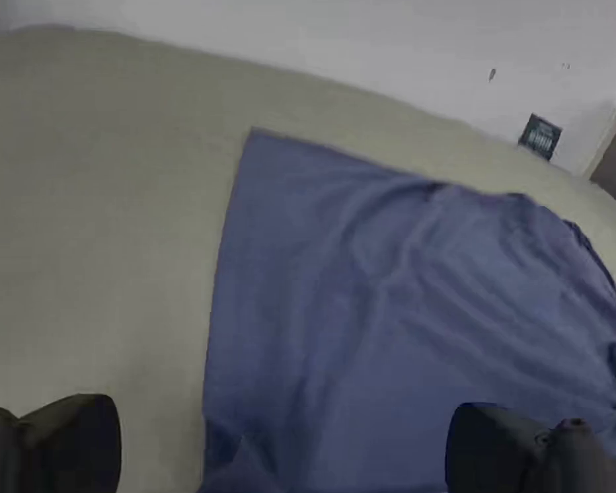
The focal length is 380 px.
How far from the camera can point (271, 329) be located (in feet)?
0.89

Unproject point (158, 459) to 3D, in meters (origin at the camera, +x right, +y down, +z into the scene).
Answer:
(-0.083, 0.121, 0.178)

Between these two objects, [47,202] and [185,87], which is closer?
[47,202]

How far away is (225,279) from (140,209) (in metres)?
0.11

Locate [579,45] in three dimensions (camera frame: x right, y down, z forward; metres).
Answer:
(0.948, -0.682, 0.953)

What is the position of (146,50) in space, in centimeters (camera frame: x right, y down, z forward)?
(-38.9, -47.9, 77.6)

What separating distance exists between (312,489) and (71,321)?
0.622 ft

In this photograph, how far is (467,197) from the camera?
20.46 inches

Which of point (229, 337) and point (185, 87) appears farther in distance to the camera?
point (185, 87)

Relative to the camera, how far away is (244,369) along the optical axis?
0.24 metres

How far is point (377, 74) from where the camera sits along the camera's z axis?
102.1cm

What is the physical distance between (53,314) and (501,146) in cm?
114.5

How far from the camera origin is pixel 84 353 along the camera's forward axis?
20.6 cm

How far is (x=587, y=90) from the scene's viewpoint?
105.9 cm

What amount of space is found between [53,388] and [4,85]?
0.56 meters

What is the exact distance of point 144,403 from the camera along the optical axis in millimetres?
198

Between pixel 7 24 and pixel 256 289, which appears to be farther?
pixel 7 24

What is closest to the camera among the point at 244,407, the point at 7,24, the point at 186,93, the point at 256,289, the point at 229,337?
the point at 244,407

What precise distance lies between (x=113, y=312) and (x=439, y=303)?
11.23 inches

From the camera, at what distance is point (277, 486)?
189mm

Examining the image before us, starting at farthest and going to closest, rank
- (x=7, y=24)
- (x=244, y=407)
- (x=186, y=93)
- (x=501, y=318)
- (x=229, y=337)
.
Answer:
(x=7, y=24)
(x=186, y=93)
(x=501, y=318)
(x=229, y=337)
(x=244, y=407)

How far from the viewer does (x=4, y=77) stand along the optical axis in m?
0.47

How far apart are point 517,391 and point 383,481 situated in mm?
169
